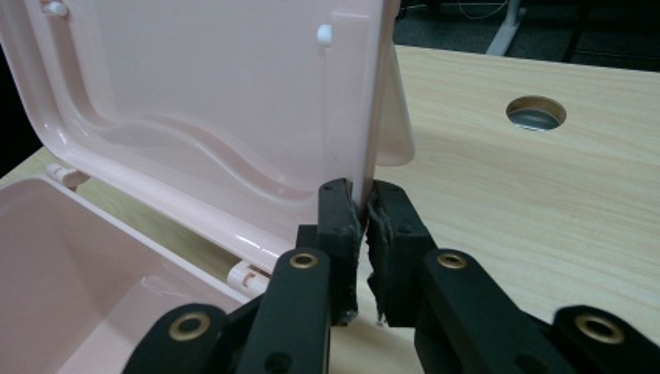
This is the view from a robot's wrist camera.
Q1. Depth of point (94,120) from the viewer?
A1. 200 millimetres

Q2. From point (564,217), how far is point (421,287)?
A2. 230 millimetres

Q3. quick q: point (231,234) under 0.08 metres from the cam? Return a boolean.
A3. false

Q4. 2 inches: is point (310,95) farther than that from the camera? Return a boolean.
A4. true

